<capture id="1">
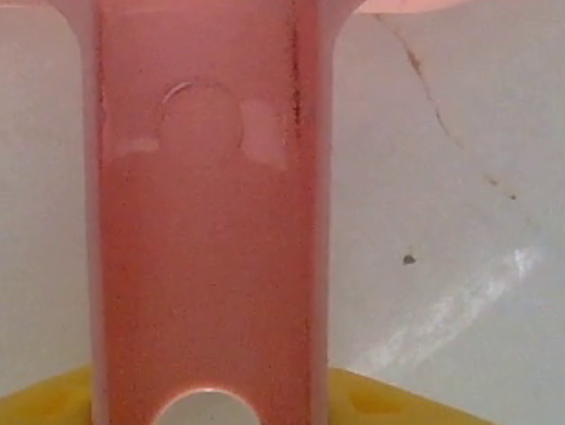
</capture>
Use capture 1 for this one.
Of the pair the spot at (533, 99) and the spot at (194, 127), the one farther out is the spot at (533, 99).
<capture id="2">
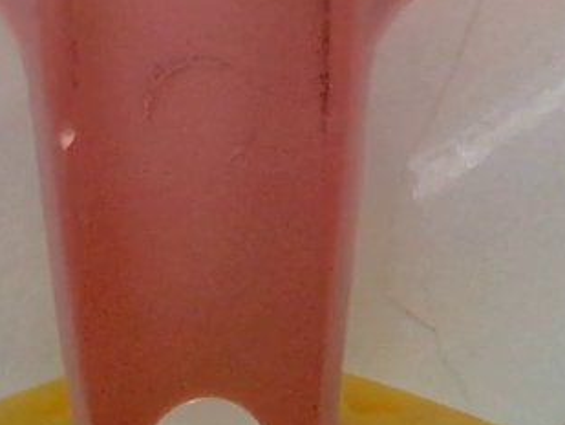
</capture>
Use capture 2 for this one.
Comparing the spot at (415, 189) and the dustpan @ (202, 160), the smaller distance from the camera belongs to the dustpan @ (202, 160).
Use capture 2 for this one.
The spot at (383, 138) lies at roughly 9 centimetres from the camera.
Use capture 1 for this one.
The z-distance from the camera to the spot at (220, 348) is 8 centimetres.
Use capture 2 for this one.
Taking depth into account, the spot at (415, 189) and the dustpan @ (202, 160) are 4 centimetres apart.
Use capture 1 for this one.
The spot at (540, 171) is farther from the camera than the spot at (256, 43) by 4 centimetres.
